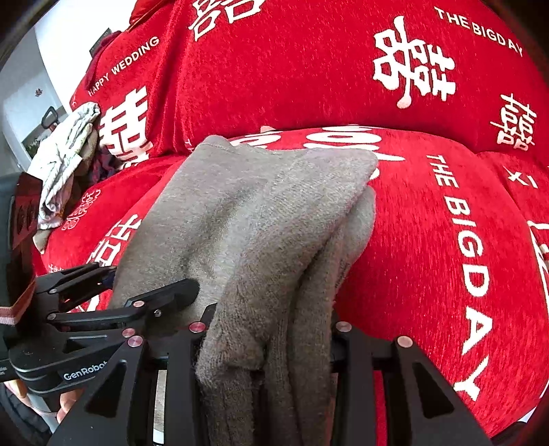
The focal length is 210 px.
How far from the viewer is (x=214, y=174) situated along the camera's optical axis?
7.81 inches

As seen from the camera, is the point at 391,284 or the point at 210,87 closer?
the point at 391,284

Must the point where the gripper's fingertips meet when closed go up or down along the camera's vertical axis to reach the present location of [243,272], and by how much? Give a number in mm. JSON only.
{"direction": "up", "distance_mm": 20}

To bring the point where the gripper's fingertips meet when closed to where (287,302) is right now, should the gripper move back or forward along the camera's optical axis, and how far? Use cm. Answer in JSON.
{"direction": "back", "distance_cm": 4.3}

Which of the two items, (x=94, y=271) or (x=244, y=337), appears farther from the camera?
(x=94, y=271)

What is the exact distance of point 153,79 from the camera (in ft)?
1.41

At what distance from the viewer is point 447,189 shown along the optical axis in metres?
0.19

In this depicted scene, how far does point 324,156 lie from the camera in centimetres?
14.8

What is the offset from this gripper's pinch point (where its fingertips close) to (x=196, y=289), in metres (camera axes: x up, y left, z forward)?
(0.000, 0.049, 0.001)

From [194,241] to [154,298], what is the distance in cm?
5.2

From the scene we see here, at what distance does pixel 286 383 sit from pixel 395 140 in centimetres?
39.0

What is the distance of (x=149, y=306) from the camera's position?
104mm

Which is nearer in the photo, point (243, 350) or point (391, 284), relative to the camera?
point (243, 350)

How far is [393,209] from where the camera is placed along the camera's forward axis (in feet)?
0.62

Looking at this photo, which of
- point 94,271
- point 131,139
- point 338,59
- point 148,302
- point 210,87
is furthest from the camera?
point 131,139

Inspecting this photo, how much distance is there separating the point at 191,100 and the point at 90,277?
0.49 m

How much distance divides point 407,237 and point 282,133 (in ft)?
1.15

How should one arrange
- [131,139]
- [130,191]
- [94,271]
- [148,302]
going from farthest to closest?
[131,139]
[130,191]
[94,271]
[148,302]

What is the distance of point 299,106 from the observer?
0.38 metres

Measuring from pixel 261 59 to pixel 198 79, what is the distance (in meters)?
0.17

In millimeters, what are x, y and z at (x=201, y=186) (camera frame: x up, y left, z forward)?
(44, 63, 184)

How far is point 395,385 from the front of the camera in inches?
2.02

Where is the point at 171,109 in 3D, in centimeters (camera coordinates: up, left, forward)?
(35.4, 27.8, 48.0)

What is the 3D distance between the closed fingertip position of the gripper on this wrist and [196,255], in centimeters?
5.8

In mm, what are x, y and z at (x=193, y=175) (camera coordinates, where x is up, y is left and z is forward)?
(59, 77, 198)

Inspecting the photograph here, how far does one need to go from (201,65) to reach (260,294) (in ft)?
1.76

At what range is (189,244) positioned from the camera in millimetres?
145
